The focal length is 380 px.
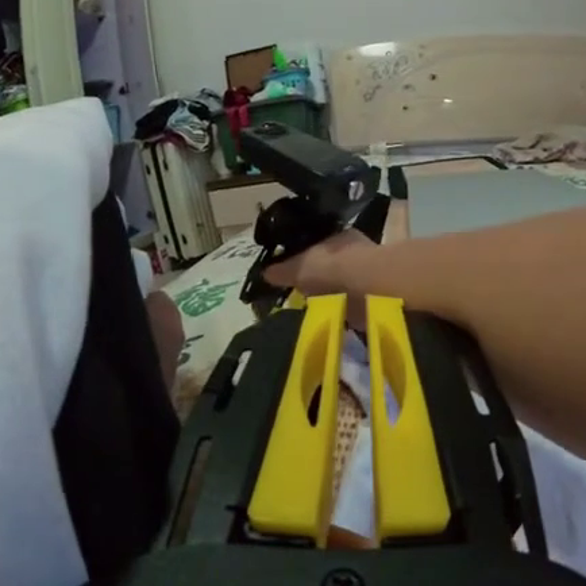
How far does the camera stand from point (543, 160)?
141.6 cm

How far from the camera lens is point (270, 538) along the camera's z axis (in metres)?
0.062

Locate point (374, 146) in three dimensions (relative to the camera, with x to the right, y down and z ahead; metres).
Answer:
(0.498, -0.933, 2.256)

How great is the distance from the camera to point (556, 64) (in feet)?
5.495

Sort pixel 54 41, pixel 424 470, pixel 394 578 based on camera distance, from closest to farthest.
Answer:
pixel 394 578 → pixel 424 470 → pixel 54 41

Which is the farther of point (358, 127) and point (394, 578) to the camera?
point (358, 127)

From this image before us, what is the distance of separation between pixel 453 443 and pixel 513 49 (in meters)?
2.600

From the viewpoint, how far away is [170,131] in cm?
233.6

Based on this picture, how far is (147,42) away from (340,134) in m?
1.757

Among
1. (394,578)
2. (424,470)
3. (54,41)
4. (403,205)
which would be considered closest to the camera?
(394,578)

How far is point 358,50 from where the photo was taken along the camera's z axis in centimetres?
213.2

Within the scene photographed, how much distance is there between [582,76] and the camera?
1.631 m

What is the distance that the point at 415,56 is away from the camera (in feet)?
6.611

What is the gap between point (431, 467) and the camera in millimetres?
68

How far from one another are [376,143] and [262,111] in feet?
2.492

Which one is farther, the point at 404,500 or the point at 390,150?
the point at 390,150

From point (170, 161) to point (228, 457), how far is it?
2.676 metres

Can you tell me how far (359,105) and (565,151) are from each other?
133.4cm

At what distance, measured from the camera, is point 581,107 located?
1.707 meters

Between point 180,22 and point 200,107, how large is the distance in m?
0.873

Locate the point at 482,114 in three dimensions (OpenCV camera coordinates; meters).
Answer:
(1.141, -1.122, 1.991)

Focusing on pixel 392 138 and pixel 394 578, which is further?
pixel 392 138

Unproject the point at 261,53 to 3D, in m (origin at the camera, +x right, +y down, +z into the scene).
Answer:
(-0.269, -1.639, 2.322)
